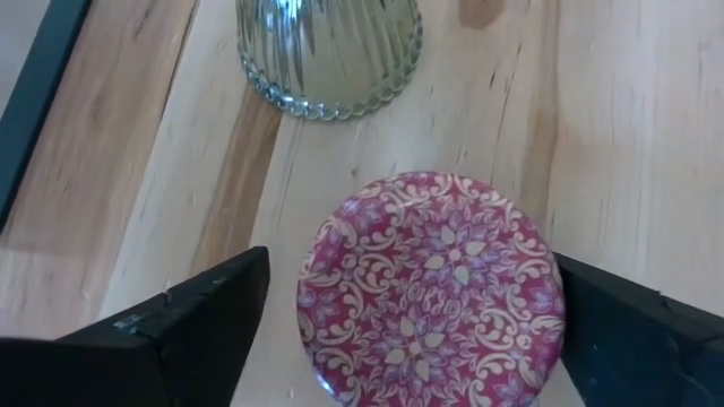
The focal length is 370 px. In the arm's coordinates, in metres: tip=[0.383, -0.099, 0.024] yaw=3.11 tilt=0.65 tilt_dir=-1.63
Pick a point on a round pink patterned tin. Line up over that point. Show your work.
Round pink patterned tin: at (430, 282)
Spot straight below the gripper: (398, 271)
Error right in the picture ≈ 0.005 m
Error up in the picture ≈ -0.006 m
Picture right, in the arm's axes = (cos(yaw), sin(yaw)) = (cos(3.11), sin(3.11)) = (-1.000, 0.032)
Picture up, in the arm's axes = (-sin(yaw), cos(yaw)) = (-0.032, -1.000)
Move = error right · picture right + error up · picture up = 0.005 · (-1.000, 0.032) + (-0.006) · (-0.032, -1.000) = (-0.005, 0.006) m
Target = tip + move = (0.383, -0.099) + (-0.005, 0.006) = (0.378, -0.093) m
Length of the move = √((-0.005)² + 0.006²) = 0.008 m
Lined up before the move (within 0.02 m)? 0.008 < 0.02, so yes
